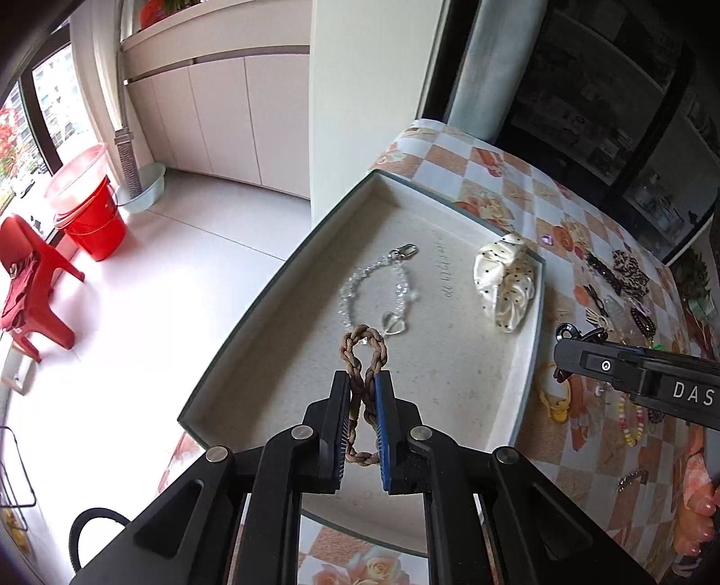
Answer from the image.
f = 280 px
Distance of the spot at pixel (398, 264) from the lens, in mm?
252 mm.
Depth to the spot at pixel (304, 479), please. Report lengths in mm.
63 mm.
does the camera sit more than 200 mm from the spot at pixel (575, 342)
No.
Is distance camera to the spot at pixel (161, 380) smaller than 1000 mm?
Yes.
In the actual world, the spot at pixel (161, 380) is how far from the spot at pixel (398, 264), in mm?
852 mm.
